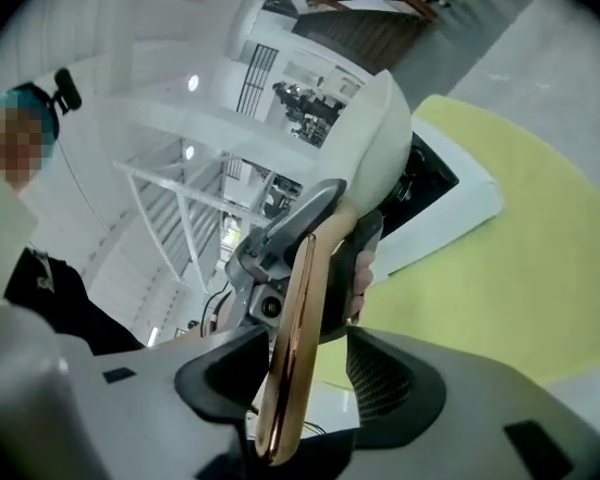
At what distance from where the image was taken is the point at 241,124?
949mm

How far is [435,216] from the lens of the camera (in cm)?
16.4

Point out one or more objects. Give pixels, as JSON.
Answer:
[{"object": "handle", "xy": [293, 328]}]

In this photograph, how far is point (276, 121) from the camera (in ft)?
17.371

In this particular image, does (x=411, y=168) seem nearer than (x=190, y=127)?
Yes

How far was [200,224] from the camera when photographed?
1324 millimetres

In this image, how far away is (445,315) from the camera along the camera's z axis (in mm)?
156

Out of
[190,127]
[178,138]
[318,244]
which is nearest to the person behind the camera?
[318,244]

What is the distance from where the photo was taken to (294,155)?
3.399 feet

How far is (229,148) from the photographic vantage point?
41.00 inches

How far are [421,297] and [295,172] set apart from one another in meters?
1.110

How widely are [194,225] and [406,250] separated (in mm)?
1382

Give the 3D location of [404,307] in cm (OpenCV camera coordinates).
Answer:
(16.9, 10.9, 22.6)

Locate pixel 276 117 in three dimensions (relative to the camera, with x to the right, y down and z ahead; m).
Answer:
(-0.895, -4.487, 5.190)

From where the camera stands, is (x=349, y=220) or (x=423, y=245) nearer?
(x=349, y=220)

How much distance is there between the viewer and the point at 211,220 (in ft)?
5.267

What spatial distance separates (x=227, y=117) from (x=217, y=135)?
0.148 metres

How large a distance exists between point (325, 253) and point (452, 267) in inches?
7.91
